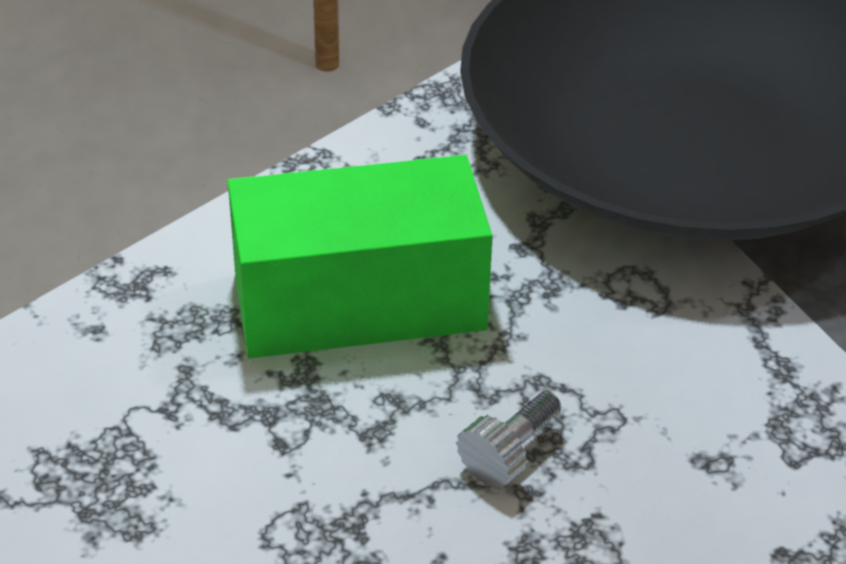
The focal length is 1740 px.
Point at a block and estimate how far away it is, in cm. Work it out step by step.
Location: (359, 255)
Endpoints: (235, 269), (491, 240)
Size in the image = √((491 − 235)² + (269 − 240)²) = 258 px
Actual size ≈ 7.4 cm
Depth = focal length × actual size ÷ size in the image = 1740 × 7.4 ÷ 258 = 49.9 cm
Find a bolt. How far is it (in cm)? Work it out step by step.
Location: (503, 441)
Endpoints: (468, 470), (557, 397)
Size in the image = √((557 − 468)² + (470 − 397)²) = 115 px
Actual size ≈ 3.3 cm
Depth = focal length × actual size ÷ size in the image = 1740 × 3.3 ÷ 115 = 49.9 cm
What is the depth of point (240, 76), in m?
2.01
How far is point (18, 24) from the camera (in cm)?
207.9
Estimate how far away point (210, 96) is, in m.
1.98
